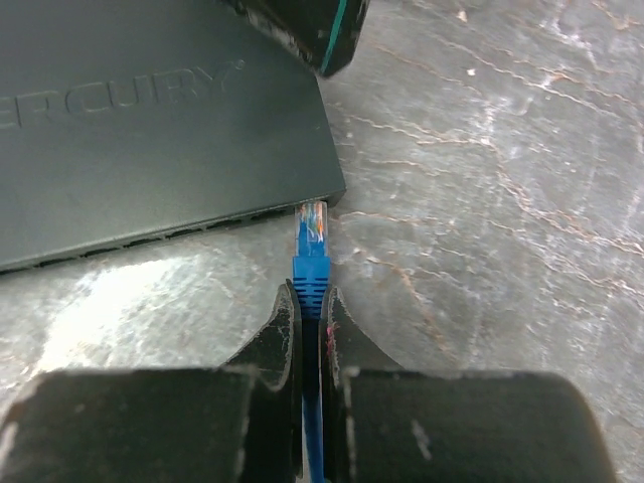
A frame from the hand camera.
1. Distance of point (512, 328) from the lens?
It's roughly 16 cm from the lens.
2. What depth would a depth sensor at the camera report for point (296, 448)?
It's roughly 6 cm from the lens.
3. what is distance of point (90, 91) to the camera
The depth is 13 cm.
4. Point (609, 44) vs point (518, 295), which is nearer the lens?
Point (518, 295) is nearer the lens.
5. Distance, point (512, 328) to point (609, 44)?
~15 cm
